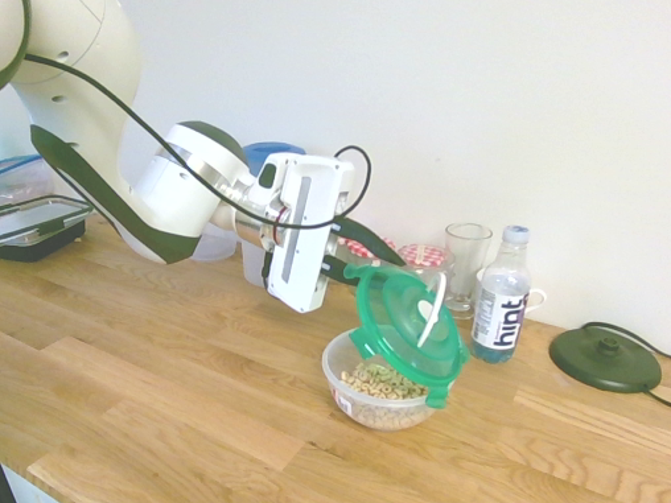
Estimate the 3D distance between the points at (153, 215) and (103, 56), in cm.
20.0
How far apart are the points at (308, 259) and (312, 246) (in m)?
0.018
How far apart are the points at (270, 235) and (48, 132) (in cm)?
28.9
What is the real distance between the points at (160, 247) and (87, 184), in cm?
12.8
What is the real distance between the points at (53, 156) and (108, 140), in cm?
4.9
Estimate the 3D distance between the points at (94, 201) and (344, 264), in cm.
28.6
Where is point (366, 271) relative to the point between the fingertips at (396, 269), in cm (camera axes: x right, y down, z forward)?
-3.4, 0.1, 1.1
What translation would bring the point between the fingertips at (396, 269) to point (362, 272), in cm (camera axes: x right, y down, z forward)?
-3.9, 0.2, 1.4
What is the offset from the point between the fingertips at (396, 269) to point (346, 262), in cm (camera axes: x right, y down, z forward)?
-5.7, -1.1, 2.3
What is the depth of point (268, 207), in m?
0.640
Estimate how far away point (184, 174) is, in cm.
59.6
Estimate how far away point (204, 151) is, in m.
0.599
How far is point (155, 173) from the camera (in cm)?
60.0
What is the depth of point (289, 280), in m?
0.673
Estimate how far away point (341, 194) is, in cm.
63.2
